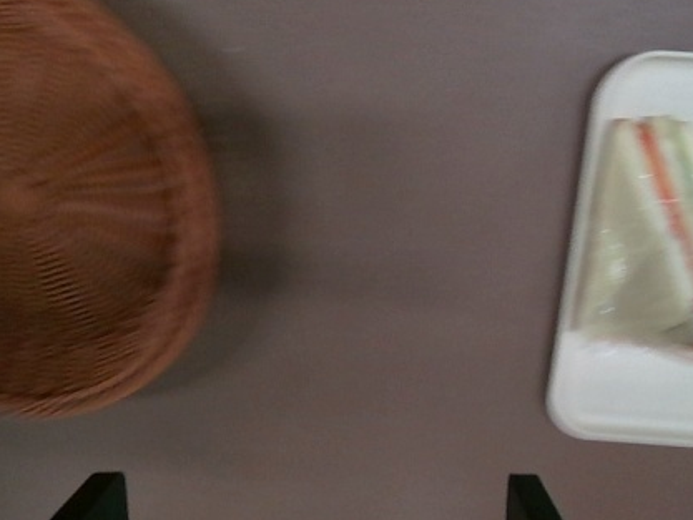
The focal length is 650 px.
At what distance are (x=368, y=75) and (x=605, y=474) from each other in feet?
1.106

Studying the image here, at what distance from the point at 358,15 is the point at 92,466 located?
0.405 m

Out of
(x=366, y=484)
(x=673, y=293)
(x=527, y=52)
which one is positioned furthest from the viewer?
(x=366, y=484)

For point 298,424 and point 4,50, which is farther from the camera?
point 298,424

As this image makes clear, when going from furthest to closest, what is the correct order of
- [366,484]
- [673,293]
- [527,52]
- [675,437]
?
[366,484] → [675,437] → [673,293] → [527,52]

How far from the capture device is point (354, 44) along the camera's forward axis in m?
0.401

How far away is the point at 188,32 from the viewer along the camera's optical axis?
16.15 inches

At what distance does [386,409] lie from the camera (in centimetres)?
47.8

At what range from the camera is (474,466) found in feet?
1.587

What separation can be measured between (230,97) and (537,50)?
0.194 meters

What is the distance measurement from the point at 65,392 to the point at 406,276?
248 millimetres

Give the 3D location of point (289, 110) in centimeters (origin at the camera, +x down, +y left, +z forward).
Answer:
(-9.6, 3.6, 41.8)

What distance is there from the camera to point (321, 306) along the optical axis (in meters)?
0.458

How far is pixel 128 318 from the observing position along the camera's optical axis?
45.6 cm

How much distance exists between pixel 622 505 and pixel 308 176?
34.2 cm

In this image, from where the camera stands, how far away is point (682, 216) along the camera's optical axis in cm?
40.6

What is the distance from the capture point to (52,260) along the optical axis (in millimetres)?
457

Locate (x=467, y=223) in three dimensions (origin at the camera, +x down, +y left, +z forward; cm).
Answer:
(-2.4, -8.1, 42.7)

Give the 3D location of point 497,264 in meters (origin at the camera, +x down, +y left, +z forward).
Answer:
(0.003, -0.102, 0.433)

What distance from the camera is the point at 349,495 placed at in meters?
0.506

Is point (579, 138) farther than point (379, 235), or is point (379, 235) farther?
point (379, 235)

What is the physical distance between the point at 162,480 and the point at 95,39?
0.341 m
